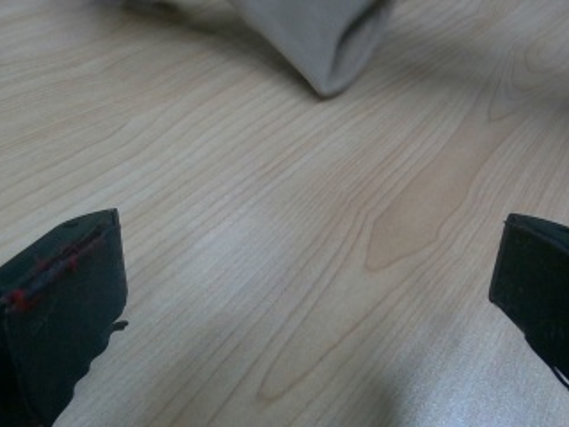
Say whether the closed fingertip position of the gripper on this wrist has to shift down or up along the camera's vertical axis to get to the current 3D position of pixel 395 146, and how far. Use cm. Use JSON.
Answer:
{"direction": "up", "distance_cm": 4.0}

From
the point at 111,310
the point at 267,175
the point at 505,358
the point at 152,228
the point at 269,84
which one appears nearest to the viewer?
the point at 111,310

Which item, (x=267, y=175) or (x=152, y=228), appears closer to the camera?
(x=152, y=228)

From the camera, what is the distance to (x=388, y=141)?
19.2cm

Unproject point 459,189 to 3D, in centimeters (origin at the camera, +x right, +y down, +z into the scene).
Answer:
(7.8, -1.1, 17.4)

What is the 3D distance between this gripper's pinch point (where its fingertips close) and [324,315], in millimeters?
30

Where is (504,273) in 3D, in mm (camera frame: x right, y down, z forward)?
(49, 13, 87)

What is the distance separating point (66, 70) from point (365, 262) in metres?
0.19

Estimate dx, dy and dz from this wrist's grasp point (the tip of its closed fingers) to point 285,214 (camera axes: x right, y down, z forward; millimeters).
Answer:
(-6, -7, 41)

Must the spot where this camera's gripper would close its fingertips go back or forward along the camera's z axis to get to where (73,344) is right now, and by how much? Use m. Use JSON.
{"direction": "back", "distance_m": 0.046}

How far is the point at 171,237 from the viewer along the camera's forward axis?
0.14 meters

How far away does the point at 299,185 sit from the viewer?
0.17m

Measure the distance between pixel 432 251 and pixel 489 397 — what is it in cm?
5.3

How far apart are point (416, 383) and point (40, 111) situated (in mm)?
200

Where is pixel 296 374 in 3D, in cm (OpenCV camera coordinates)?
(0.3, 4.8, 11.4)

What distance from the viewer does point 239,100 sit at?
0.669 feet

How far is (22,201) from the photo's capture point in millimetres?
146

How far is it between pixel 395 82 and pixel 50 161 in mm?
188

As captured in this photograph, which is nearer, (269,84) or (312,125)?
(312,125)

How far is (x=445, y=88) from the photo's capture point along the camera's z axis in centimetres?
23.1

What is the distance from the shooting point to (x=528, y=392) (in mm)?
118

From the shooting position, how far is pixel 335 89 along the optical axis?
0.696ft

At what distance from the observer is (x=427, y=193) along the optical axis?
0.17 meters

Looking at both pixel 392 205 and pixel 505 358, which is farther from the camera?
pixel 392 205

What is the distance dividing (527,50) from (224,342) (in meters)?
0.29

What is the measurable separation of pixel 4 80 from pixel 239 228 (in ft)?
0.52

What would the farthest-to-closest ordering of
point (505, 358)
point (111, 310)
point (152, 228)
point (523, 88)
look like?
point (523, 88) → point (152, 228) → point (505, 358) → point (111, 310)
